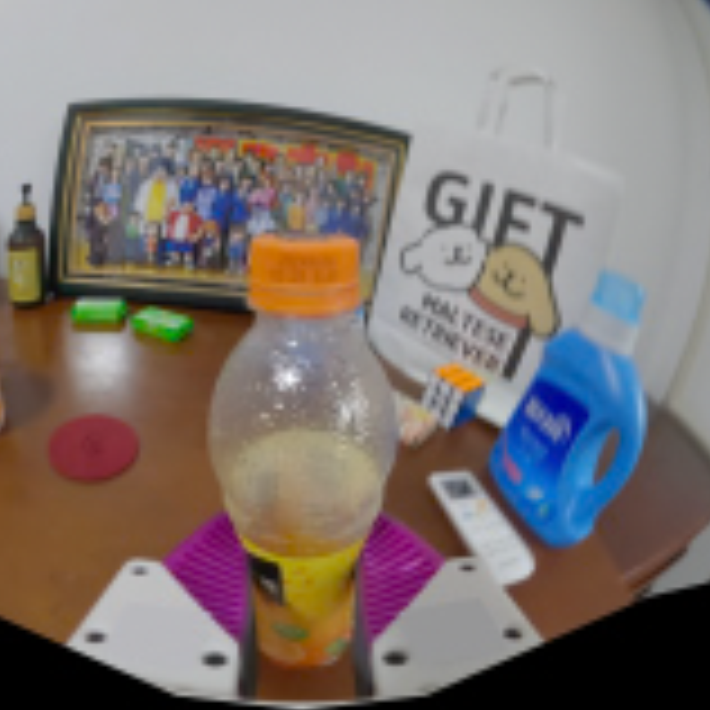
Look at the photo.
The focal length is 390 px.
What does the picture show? A gripper is at a drink bottle with an orange cap over a brown table that also holds a framed group photo, a white gift bag, a blue jug, a remote and other small items.
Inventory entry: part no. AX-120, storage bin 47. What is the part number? The part number is AX-120.
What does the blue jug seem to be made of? Plastic
The surface at column 222, row 348 to the blue bottle at column 577, row 424, how far? Answer in a sentence. Between the surface at column 222, row 348 and the blue bottle at column 577, row 424, the distance is 441 millimeters.
